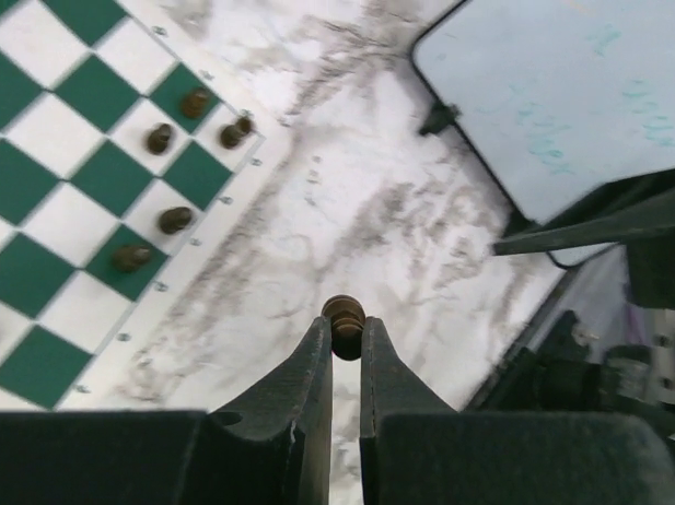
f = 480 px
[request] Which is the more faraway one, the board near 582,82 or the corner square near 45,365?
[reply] The board, by depth.
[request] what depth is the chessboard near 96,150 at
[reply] The camera is 28.6 cm from the chessboard near 96,150.
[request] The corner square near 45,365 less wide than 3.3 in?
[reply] Yes.
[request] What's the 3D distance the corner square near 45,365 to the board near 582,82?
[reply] Estimated: 45.7 cm.
